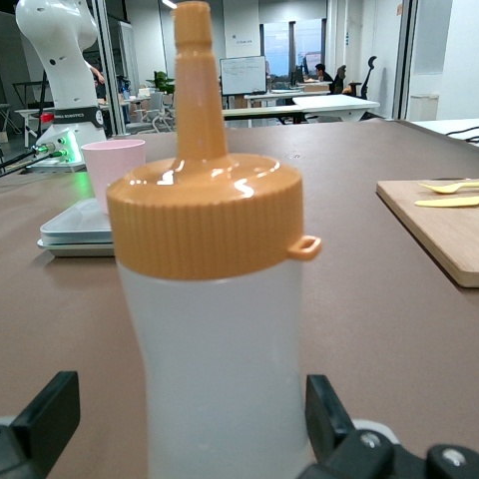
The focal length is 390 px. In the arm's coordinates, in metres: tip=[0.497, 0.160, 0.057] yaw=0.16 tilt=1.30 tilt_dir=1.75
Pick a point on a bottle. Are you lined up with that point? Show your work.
Bottle: at (213, 246)
Where the gripper would land if lowered vertically: below the image
Gap right in the image ≈ 0.015 m
Gap up in the image ≈ -0.043 m, after correcting for the viewing angle (in raw pixels, the point is above the landing spot)
Image right, in the arm's axes = (cos(yaw), sin(yaw)) = (cos(0.16), sin(0.16)) = (0.987, 0.159)
Image up, in the arm's axes = (-sin(yaw), cos(yaw)) = (-0.159, 0.987)
Move = gap right × image right + gap up × image up = 0.015 × (0.987, 0.159) + (-0.043) × (-0.159, 0.987) = (0.022, -0.040) m
Target = tip + move = (0.497, 0.160) + (0.022, -0.040) = (0.519, 0.120) m
Distance to move = √(0.022² + (-0.040)²) = 0.046 m
Lined up (within 0.02 m)? 0.046 ≥ 0.02, so no
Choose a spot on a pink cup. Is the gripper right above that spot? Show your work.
Pink cup: at (111, 159)
Where the gripper would land if lowered vertically: below the image
Gap right in the image ≈ -0.106 m
Gap up in the image ≈ 0.312 m
Image right, in the arm's axes = (cos(yaw), sin(yaw)) = (cos(0.16), sin(0.16)) = (0.987, 0.159)
Image up, in the arm's axes = (-sin(yaw), cos(yaw)) = (-0.159, 0.987)
Move = gap right × image right + gap up × image up = -0.106 × (0.987, 0.159) + 0.312 × (-0.159, 0.987) = (-0.154, 0.291) m
Target = tip + move = (0.497, 0.160) + (-0.154, 0.291) = (0.343, 0.451) m
Distance to move = √((-0.154)² + 0.291²) = 0.329 m
Lined up (within 0.02 m)? 0.329 ≥ 0.02, so no
